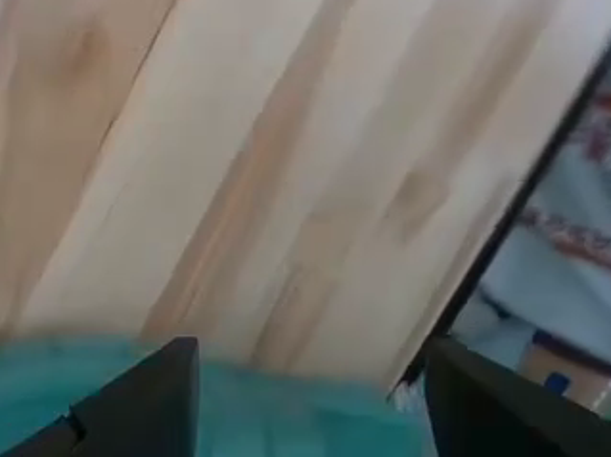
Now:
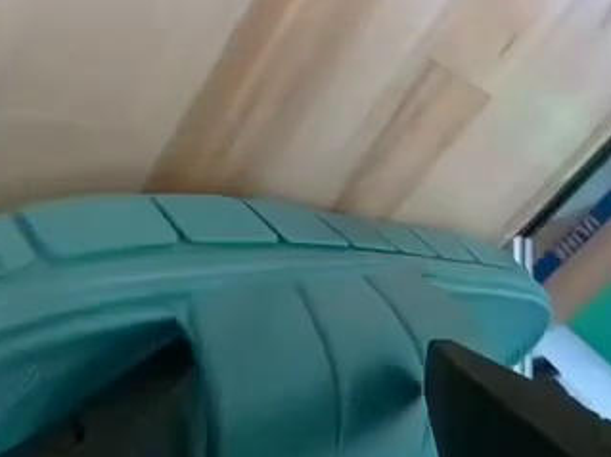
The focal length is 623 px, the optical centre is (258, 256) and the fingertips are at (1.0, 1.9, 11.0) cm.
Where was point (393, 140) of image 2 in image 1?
[283, 311]
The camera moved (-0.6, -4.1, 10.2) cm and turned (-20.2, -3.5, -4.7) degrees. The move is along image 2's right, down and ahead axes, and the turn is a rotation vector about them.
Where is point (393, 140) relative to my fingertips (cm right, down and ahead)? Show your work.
Same point in image 1: (283, 311)
Lens distortion: small
Corrected for the turn = (283, 311) rotated by (20.2, 3.5, 4.7) degrees = (328, 91)
Disparity in x = 328 - 393 = -65 px
Pixels from centre = 328 - 258 = 70 px
Depth = (focal length · move right - pixels from centre · move ahead) / disparity = (623 · (-0.6) - 70 · 10.2) / (-65) = (-373.8 - 714) / (-65) = -1087.8 / (-65) = 16.7 cm
Right of the camera = (x - centre x) · depth / focal length = (393 - 258) · 16.7 / 623 = 3.6 cm
Down from the camera = (y - centre y) · depth / focal length = (140 - 256) · 16.7 / 623 = -3.1 cm
Offset = (right, down, depth) - fingertips = (3.6, -3.1, 16.7) - (1.0, 1.9, 11.0) = (2.6, -5.0, 5.7) cm
Between the fingers? no
